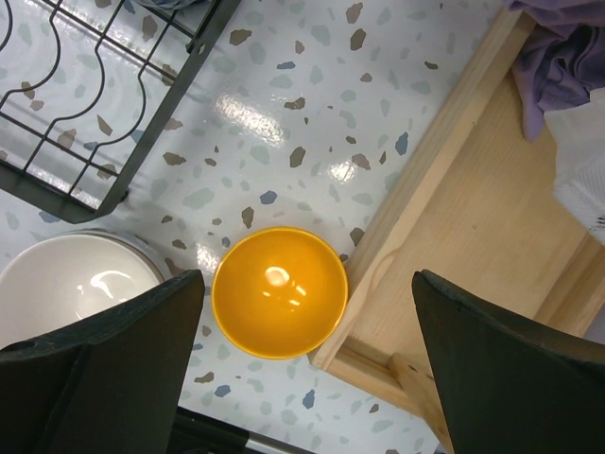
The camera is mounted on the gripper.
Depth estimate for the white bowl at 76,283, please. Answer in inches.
About 11.5 in from the camera.
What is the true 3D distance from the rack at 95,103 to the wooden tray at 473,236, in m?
Roughly 0.372 m in a straight line.
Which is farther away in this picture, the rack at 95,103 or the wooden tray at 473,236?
The wooden tray is the farther one.
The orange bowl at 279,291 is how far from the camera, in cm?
It's roughly 33.5 cm from the lens.
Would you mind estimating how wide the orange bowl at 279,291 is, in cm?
Around 11.0 cm, I'd say.
